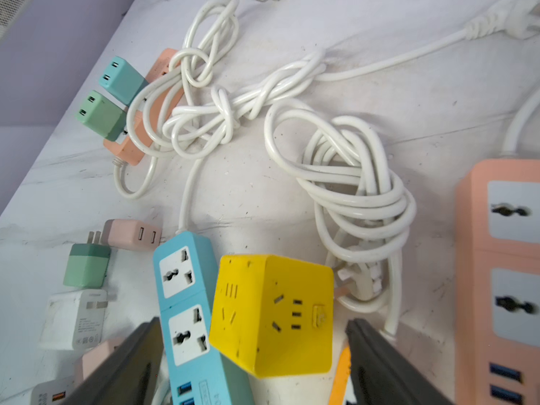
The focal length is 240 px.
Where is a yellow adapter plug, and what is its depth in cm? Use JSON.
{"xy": [274, 294], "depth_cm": 13.9}
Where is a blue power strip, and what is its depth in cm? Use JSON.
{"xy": [209, 384], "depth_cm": 17.8}
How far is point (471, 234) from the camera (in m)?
0.147
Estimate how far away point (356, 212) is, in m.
0.170
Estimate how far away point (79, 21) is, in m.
0.518
